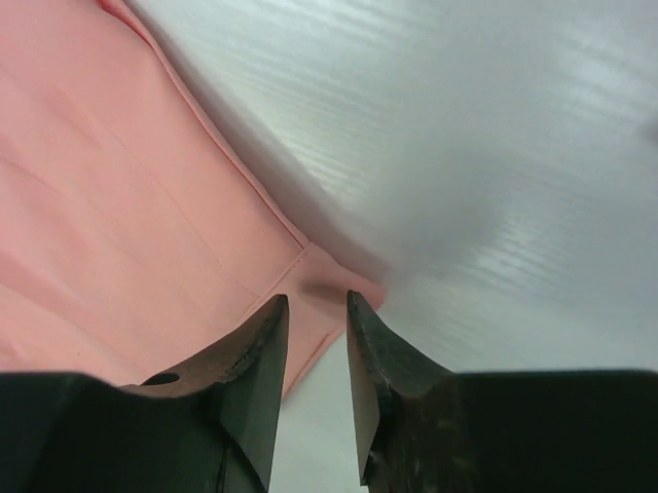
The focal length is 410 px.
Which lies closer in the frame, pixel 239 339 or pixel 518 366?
pixel 239 339

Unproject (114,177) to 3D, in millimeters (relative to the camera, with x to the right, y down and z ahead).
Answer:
(-105, -35, 196)

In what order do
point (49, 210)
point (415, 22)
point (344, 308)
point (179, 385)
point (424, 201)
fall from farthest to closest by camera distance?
point (49, 210) > point (344, 308) > point (424, 201) > point (415, 22) > point (179, 385)

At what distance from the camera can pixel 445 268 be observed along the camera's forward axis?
161 mm

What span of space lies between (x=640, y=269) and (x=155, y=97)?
194 millimetres

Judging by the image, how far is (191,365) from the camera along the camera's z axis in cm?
8.3

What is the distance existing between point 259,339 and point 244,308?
0.111m

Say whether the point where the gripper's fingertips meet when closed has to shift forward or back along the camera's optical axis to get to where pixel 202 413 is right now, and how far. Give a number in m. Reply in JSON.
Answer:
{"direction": "back", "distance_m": 0.095}

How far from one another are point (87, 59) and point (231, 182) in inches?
3.13

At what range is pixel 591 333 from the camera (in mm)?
152

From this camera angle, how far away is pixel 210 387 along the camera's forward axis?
0.064 meters

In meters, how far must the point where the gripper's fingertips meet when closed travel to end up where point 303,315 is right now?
0.048

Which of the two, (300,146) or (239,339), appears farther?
(300,146)

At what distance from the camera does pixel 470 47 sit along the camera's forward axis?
123mm

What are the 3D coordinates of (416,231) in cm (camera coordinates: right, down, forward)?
(3.3, -0.7, 15.8)

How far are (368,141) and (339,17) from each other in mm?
41

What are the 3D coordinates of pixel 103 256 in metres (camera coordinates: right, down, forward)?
(-0.127, 0.004, 0.225)

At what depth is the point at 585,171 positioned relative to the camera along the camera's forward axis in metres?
0.127

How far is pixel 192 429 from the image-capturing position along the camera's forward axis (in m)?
0.052

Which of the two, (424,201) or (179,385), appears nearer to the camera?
(179,385)

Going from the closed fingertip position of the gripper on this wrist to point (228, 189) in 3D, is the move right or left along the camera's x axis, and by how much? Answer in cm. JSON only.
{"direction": "left", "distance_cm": 4.0}

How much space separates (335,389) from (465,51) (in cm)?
16.9

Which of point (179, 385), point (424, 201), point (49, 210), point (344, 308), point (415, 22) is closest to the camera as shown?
point (179, 385)

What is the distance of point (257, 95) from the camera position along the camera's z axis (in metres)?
0.154

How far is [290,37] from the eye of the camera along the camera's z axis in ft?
0.461

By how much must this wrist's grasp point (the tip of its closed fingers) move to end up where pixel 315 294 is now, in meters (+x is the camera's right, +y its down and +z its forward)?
(-0.002, 0.002, 0.040)
